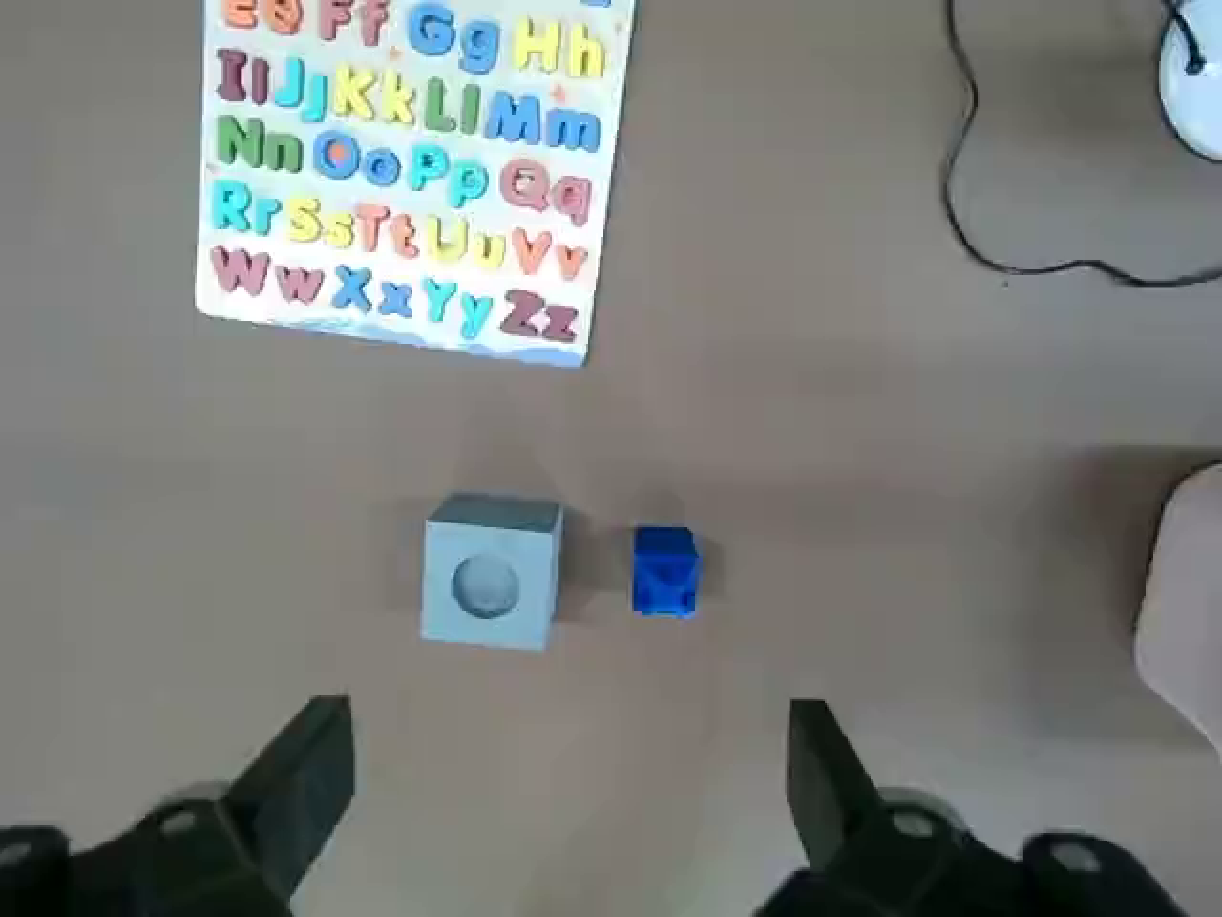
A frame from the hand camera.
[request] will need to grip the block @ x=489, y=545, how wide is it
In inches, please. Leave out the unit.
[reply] 3.7
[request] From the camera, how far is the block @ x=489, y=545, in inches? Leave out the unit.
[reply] 20.7
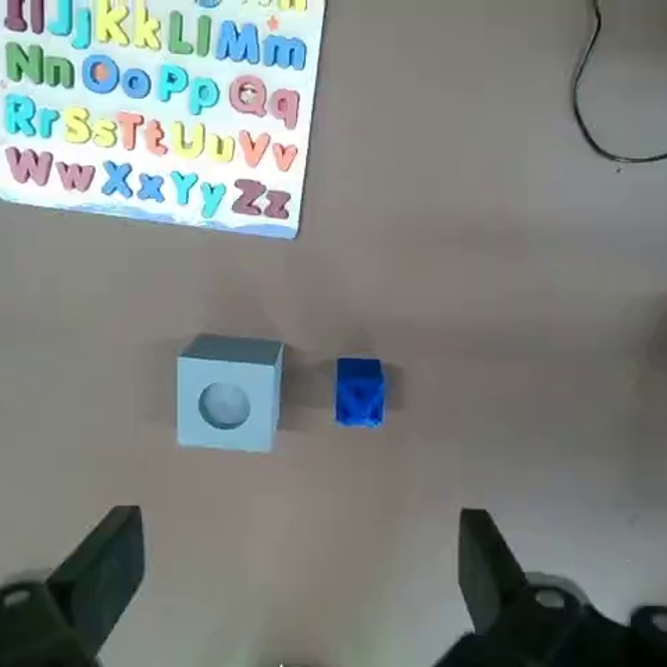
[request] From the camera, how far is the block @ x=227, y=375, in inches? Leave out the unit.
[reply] 19.8
